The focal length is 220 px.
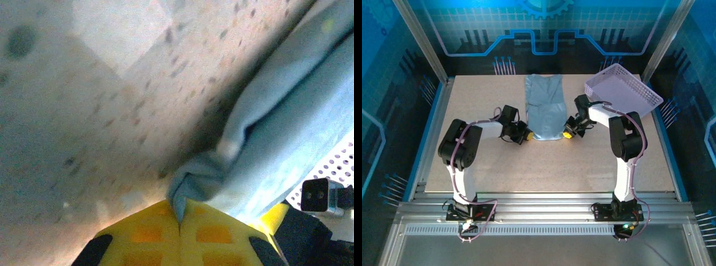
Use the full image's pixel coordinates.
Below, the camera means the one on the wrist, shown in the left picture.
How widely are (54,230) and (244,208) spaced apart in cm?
8.7

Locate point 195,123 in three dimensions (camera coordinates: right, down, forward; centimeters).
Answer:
(0.6, -0.3, 7.3)

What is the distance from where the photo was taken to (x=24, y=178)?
0.047 metres

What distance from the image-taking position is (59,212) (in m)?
0.063

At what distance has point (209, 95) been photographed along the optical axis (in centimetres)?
6.7

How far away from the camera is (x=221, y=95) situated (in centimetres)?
7.1

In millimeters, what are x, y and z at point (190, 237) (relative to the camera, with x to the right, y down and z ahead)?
(4, 30, 62)

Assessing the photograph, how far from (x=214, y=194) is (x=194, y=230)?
0.024m

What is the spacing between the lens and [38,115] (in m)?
0.039

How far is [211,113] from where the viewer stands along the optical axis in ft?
0.245

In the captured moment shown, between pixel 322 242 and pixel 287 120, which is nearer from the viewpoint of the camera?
pixel 287 120

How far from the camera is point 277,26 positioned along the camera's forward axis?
6.6 centimetres

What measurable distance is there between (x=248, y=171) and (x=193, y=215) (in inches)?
1.08

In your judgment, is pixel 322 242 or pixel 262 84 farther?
pixel 322 242

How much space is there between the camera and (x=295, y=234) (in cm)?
20.6

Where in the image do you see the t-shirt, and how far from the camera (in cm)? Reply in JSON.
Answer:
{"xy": [288, 127], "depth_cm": 7.7}

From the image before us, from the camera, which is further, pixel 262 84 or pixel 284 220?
pixel 284 220

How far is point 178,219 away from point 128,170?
0.92 inches
